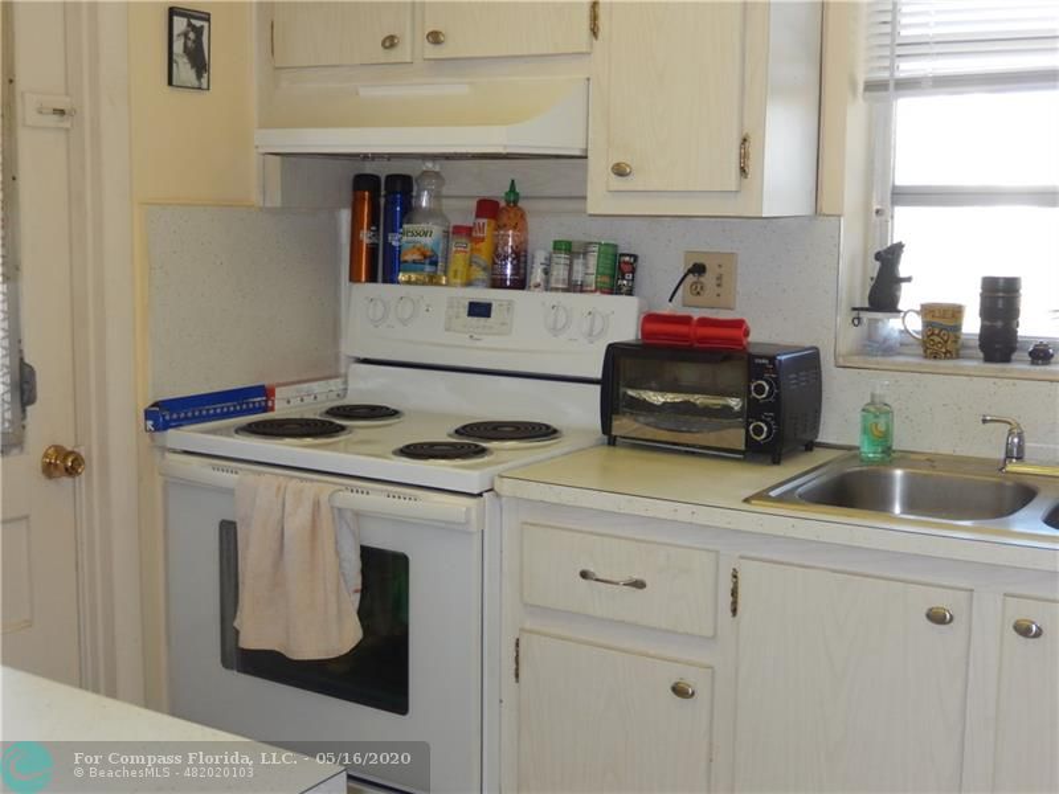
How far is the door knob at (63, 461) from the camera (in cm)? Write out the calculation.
Edges: (41, 461), (85, 461)
Real size ~ 8.6 cm
Size in the image = 85 - 41 = 44 px
Focal length ~ 1380 px
Distance from the camera = focal length * real size / size in the image = 1380 * 8.6 / 44 = 269.7 cm
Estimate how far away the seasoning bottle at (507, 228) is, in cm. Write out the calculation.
Edges: (513, 179), (508, 289)
Real size ~ 23.6 cm
Size in the image = sqrt((513 - 508)**2 + (289 - 179)**2) = 110 px
Distance from the camera = focal length * real size / size in the image = 1380 * 23.6 / 110 = 296.1 cm
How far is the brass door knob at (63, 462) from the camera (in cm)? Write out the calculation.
Edges: (41, 462), (85, 461)
Real size ~ 8.6 cm
Size in the image = sqrt((85 - 41)**2 + (462 - 461)**2) = 44 px
Distance from the camera = focal length * real size / size in the image = 1380 * 8.6 / 44 = 269.7 cm
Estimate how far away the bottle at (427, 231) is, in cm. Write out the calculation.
Edges: (428, 163), (421, 284)
Real size ~ 26.9 cm
Size in the image = sqrt((428 - 421)**2 + (284 - 163)**2) = 121 px
Distance from the camera = focal length * real size / size in the image = 1380 * 26.9 / 121 = 306.8 cm
